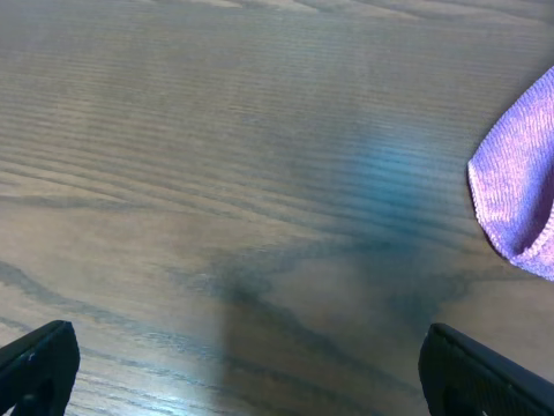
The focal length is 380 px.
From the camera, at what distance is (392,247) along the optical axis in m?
0.208

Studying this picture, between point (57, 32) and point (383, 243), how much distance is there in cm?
28.9

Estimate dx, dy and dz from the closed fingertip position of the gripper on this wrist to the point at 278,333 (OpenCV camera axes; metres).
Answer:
(0.010, 0.029, 0.094)

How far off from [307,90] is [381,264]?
124mm

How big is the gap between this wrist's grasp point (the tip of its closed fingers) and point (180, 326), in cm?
10.7

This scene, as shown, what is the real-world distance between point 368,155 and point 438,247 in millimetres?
66

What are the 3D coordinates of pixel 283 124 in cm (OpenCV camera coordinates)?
(0.4, -5.4, 24.3)

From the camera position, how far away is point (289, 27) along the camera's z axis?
0.919ft

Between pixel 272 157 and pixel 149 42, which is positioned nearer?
pixel 272 157

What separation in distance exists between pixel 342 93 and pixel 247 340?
0.167 metres

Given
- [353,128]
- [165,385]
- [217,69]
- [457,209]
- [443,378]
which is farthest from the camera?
[217,69]

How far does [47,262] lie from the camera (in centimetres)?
20.2

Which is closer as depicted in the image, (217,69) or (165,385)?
(165,385)

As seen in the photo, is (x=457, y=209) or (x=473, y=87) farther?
(x=473, y=87)

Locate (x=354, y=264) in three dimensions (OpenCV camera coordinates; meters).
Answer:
(0.041, 0.030, 0.204)

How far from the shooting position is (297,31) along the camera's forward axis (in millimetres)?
278

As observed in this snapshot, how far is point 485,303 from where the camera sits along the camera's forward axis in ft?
0.645

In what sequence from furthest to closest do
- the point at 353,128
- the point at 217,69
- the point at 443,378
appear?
the point at 217,69, the point at 353,128, the point at 443,378

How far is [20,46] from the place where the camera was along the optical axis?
0.274 metres

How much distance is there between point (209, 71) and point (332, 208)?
133mm

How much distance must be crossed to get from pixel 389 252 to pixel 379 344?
4.8cm

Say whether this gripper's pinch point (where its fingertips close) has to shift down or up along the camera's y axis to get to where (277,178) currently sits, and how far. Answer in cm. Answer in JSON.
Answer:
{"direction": "up", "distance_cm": 5.2}

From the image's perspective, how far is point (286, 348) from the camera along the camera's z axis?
18.6cm

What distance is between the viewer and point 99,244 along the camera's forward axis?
0.680 feet

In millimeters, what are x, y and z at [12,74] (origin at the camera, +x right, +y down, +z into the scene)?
(-198, -100, 262)

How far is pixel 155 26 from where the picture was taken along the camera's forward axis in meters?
0.283

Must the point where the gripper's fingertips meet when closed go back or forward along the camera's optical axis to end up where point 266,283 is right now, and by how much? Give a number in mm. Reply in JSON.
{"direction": "forward", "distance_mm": 105}
